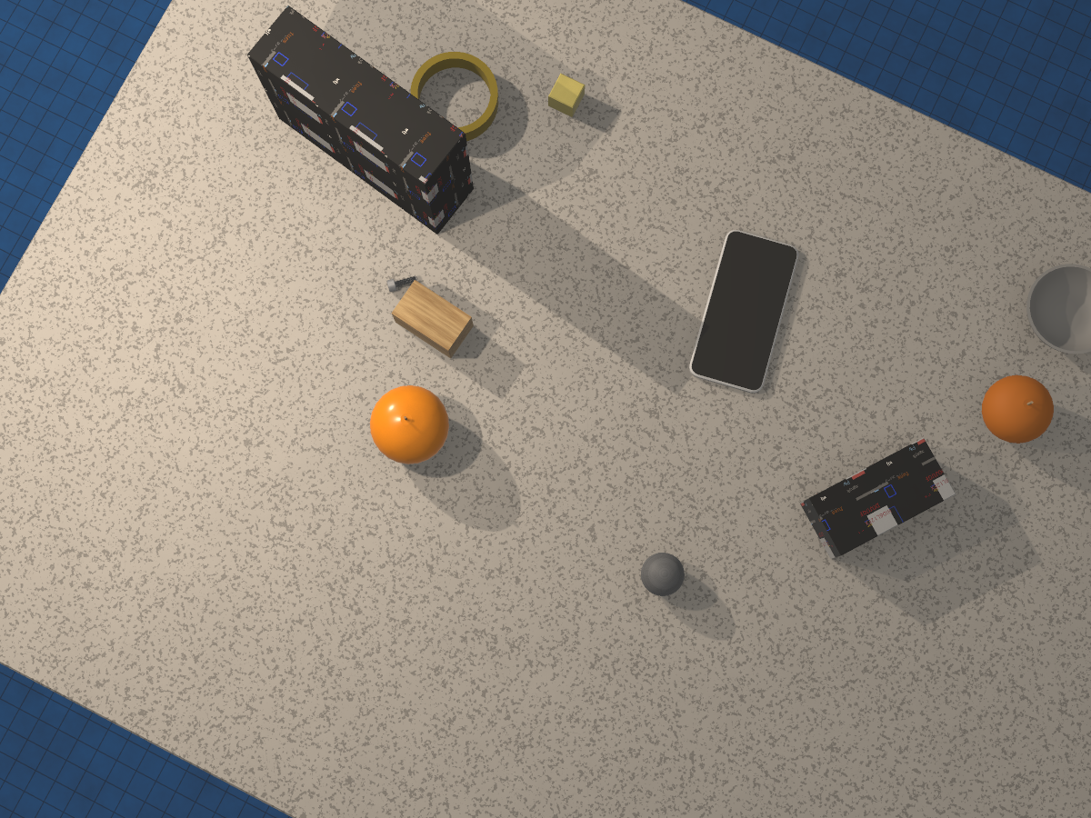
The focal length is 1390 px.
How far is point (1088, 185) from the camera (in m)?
2.373
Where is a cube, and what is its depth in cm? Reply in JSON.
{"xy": [566, 94], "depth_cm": 144.0}
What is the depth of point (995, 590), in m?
1.388
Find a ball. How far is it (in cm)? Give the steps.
Position in the image: (662, 573)
Endpoints: (641, 574), (684, 574)
Span in pixels = 684 − 641 = 43 px
Real span ≈ 4.1 cm
Depth = focal length × real span / span in pixels = 1390 × 4.1 / 43 = 132.5 cm
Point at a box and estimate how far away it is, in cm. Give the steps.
Position in the image: (364, 119)
Endpoints: (257, 42), (468, 196)
Span in pixels = √((468 − 257)² + (196 − 42)²) = 261 px
Real span ≈ 25.7 cm
Depth = focal length × real span / span in pixels = 1390 × 25.7 / 261 = 136.9 cm
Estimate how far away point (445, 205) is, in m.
1.398
